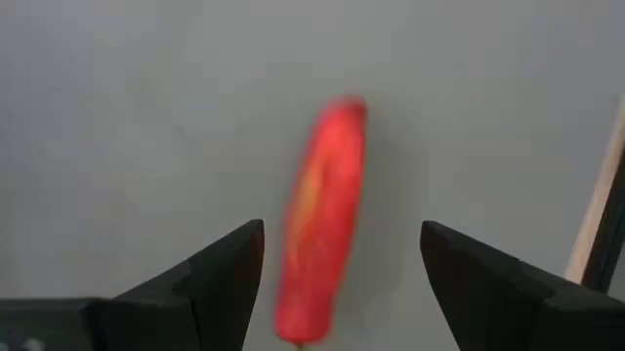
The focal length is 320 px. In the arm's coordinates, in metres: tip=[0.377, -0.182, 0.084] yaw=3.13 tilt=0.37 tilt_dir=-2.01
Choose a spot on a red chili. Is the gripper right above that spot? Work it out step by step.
Red chili: at (321, 219)
Spot straight below the gripper: (325, 219)
Gap right in the image ≈ -0.002 m
Gap up in the image ≈ 0.000 m
Image right, in the arm's axes = (cos(yaw), sin(yaw)) = (cos(3.13), sin(3.13)) = (-1.000, 0.012)
Image up, in the arm's axes = (-sin(yaw), cos(yaw)) = (-0.012, -1.000)
Move = gap right × image right + gap up × image up = -0.002 × (-1.000, 0.012) + 0.000 × (-0.012, -1.000) = (0.002, 0.000) m
Target = tip + move = (0.377, -0.182) + (0.002, 0.000) = (0.379, -0.182) m
Length of the move = √(0.002² + 0.000²) = 0.002 m
Lined up (within 0.02 m)? 0.002 < 0.02, so yes
